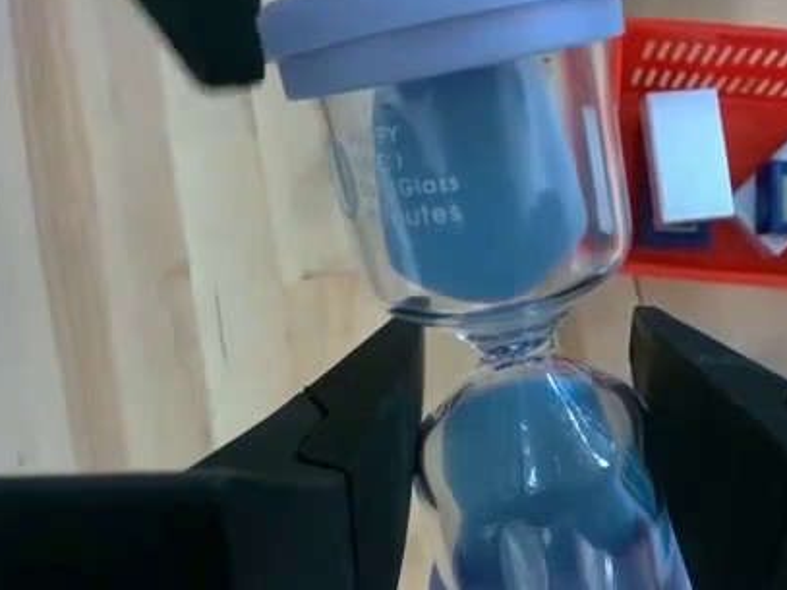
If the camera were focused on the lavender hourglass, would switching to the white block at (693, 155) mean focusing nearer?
no
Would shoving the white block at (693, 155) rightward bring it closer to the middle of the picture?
no
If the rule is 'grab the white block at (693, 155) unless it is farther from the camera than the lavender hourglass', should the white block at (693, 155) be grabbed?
no
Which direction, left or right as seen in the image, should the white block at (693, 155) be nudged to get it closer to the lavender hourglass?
left
